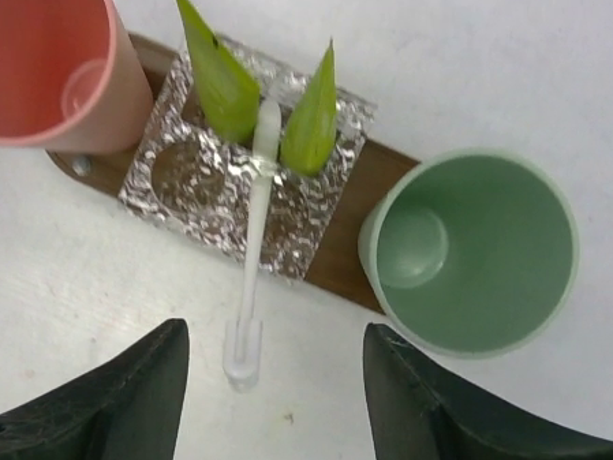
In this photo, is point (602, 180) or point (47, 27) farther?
point (602, 180)

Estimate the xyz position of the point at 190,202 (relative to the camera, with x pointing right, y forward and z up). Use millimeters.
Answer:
(-58, 266, 13)

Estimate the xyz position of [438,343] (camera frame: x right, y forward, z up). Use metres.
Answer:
(0.056, 0.226, -0.048)

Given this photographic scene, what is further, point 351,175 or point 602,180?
point 602,180

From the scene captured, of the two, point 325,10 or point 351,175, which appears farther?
point 325,10

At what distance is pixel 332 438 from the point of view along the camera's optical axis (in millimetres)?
376

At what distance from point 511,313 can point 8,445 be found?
0.739ft

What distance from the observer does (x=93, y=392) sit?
0.291 feet

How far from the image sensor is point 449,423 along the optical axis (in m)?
0.078

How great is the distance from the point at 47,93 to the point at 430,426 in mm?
317

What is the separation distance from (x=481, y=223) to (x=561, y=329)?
0.469 feet

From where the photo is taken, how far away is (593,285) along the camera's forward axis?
385 mm

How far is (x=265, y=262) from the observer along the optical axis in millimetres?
266

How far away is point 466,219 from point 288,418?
7.28 inches

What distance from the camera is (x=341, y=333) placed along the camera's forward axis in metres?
0.376

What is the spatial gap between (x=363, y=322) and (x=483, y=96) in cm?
17.7

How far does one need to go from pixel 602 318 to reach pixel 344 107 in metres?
0.258

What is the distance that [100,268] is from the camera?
36.7 cm

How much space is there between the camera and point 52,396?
87mm

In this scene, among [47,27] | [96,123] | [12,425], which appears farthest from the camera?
[47,27]

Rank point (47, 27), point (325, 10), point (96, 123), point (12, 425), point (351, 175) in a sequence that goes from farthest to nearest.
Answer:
point (325, 10) → point (351, 175) → point (47, 27) → point (96, 123) → point (12, 425)

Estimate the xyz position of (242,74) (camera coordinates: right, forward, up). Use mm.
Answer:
(-23, 197, 56)

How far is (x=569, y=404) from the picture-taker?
1.261 feet
